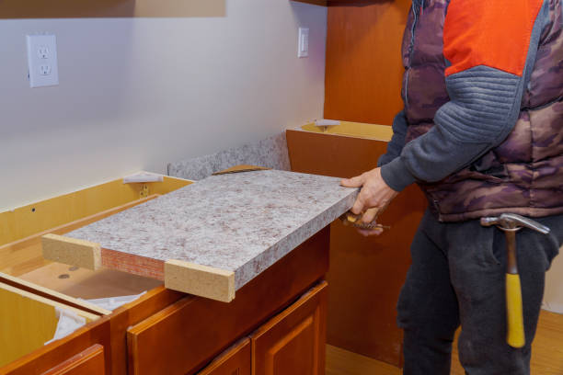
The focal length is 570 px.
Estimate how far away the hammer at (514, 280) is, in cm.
111.4
